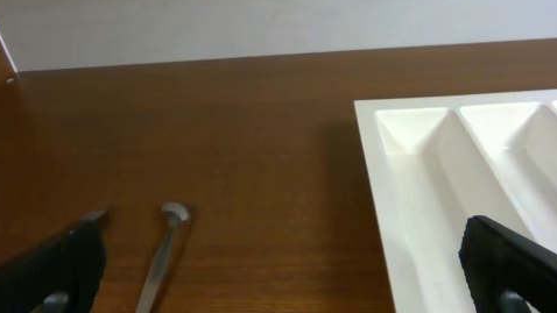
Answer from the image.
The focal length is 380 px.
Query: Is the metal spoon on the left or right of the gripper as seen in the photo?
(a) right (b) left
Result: (b)
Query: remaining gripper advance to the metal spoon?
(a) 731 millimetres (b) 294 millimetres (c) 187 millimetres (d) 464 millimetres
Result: (c)
